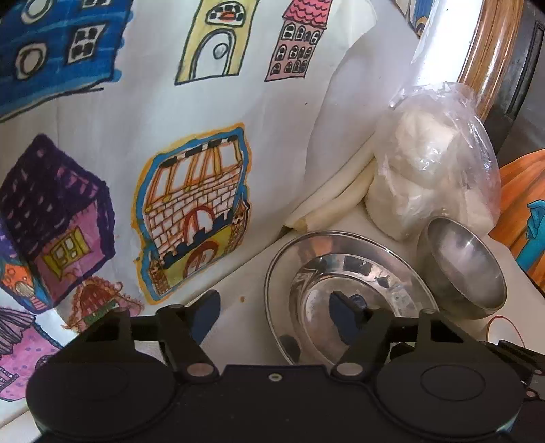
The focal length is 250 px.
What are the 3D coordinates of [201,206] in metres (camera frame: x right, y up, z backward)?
(-0.039, 0.015, -0.134)

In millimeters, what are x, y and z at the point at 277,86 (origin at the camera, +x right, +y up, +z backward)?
(1, 79, -120)

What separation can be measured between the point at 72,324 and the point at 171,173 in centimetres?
9.3

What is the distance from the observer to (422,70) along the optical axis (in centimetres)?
32.1

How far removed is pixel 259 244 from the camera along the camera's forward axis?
20.6 cm

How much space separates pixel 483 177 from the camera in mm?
210

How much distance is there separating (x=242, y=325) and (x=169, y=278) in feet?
0.195

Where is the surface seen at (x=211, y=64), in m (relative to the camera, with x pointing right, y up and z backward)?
(-0.025, 0.067, -0.082)

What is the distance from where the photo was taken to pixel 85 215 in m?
0.077

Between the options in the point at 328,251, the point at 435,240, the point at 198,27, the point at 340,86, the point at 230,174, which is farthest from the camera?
the point at 435,240

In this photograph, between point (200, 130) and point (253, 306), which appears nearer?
point (200, 130)

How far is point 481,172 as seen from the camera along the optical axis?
0.208 meters

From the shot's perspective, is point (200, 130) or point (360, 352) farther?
point (200, 130)

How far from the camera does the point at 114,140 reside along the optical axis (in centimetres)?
7.2

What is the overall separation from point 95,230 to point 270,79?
0.354 ft

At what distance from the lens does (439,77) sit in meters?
0.319

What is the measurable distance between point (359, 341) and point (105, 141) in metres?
0.108

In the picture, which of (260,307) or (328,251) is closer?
(260,307)

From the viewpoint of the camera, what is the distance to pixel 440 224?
0.779 feet

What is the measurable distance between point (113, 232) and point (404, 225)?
268 mm

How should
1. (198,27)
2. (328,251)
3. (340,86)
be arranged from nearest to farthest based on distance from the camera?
(198,27)
(340,86)
(328,251)

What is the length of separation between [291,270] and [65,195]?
0.506ft

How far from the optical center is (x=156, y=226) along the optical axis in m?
0.114
